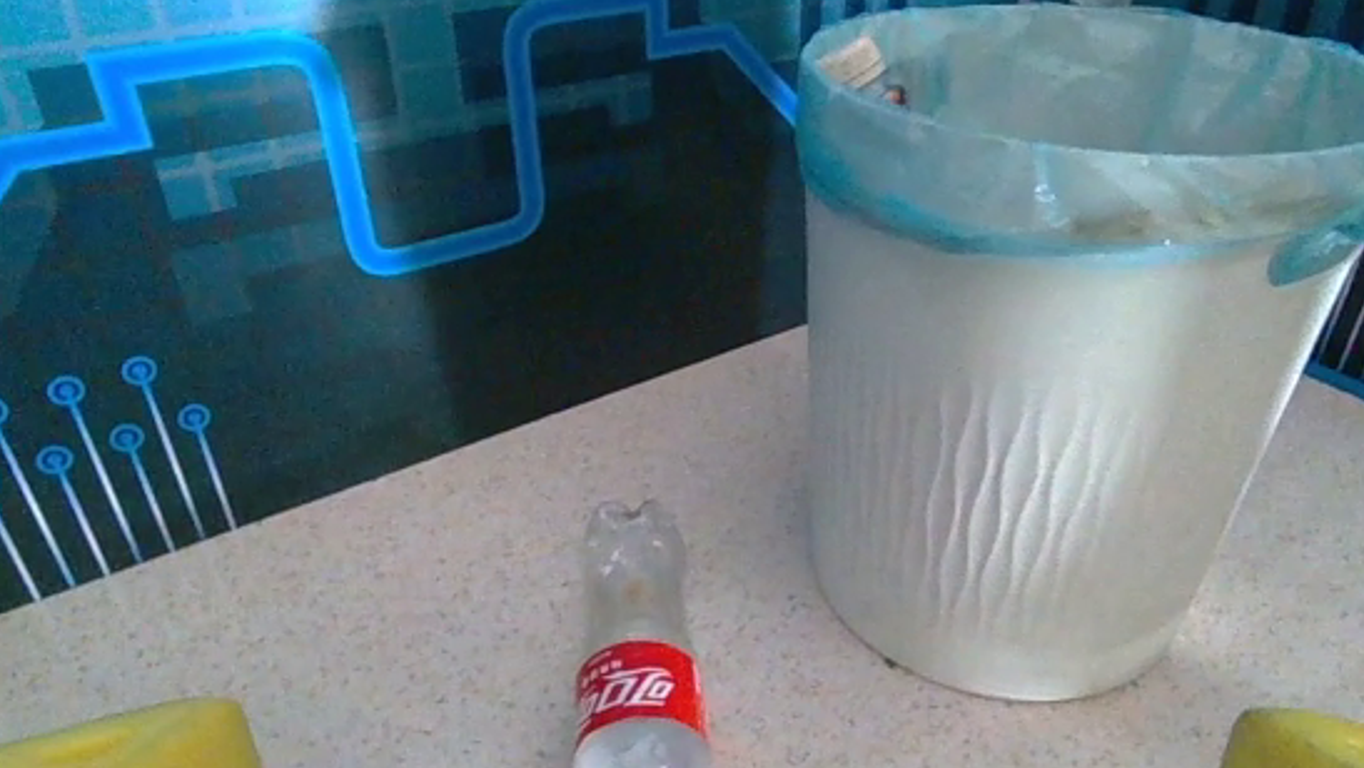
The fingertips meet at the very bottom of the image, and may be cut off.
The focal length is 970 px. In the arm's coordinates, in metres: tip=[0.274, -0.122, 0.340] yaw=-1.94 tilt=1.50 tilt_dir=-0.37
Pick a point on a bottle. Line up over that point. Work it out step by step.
Bottle: at (639, 764)
Where the gripper would land: below the image
Error right in the image ≈ -0.038 m
Error up in the image ≈ 0.217 m
Image right, in the arm's axes = (cos(yaw), sin(yaw)) = (cos(-1.94), sin(-1.94)) = (-0.361, -0.933)
Image up, in the arm's axes = (-sin(yaw), cos(yaw)) = (0.933, -0.361)
Move = error right * image right + error up * image up = -0.038 * (-0.361, -0.933) + 0.217 * (0.933, -0.361) = (0.216, -0.043) m
New position = tip + move = (0.274, -0.122) + (0.216, -0.043) = (0.490, -0.165) m
Length of the move = sqrt(0.216^2 + (-0.043)^2) = 0.220 m
Already lined up (within 0.02 m)? 0.220 >= 0.02, so no
